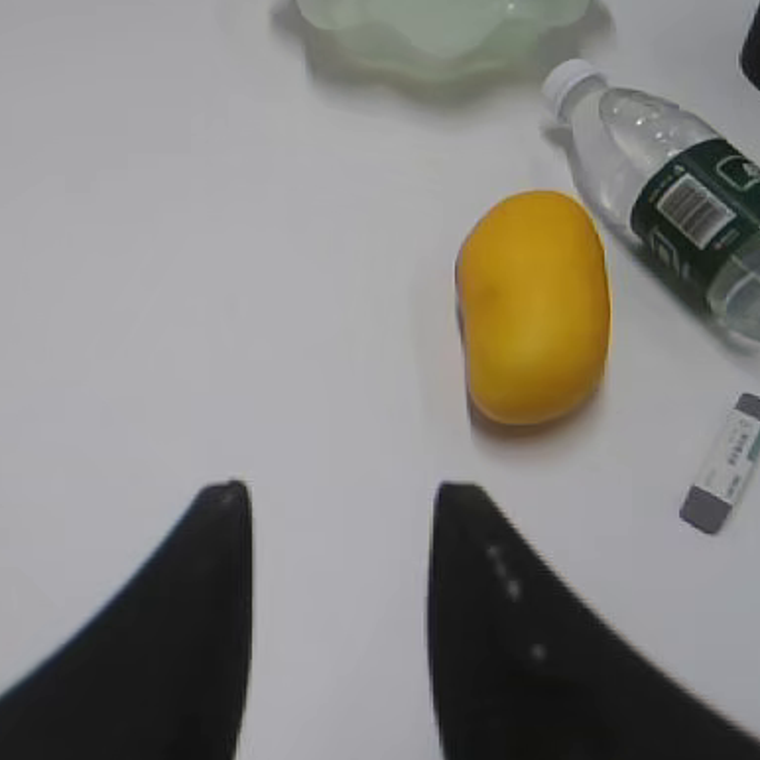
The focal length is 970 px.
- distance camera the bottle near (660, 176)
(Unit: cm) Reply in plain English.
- The depth at the bottle near (660, 176) is 44.2cm.
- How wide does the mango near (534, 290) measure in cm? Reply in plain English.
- The mango near (534, 290) is approximately 6.0cm in width.
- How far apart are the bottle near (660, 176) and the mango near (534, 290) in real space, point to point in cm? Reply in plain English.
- The actual distance between the bottle near (660, 176) and the mango near (534, 290) is close to 9.8cm.
